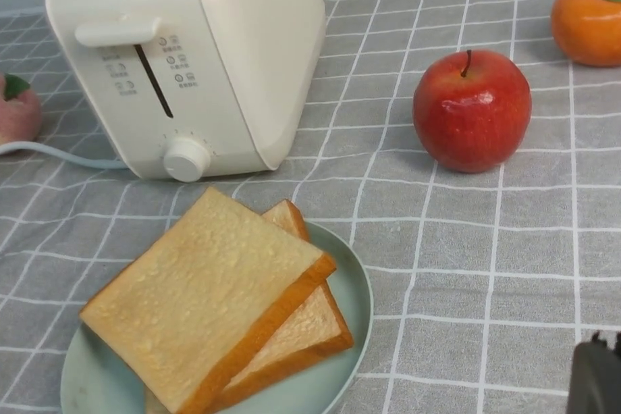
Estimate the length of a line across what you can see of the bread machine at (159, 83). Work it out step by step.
True size: about 17.2 cm
Endpoints: (78, 83), (309, 83)
Apparent size = 309 - 78 = 231 px
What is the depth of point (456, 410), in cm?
31.7
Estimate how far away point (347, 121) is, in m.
0.522
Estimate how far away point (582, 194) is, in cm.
40.6
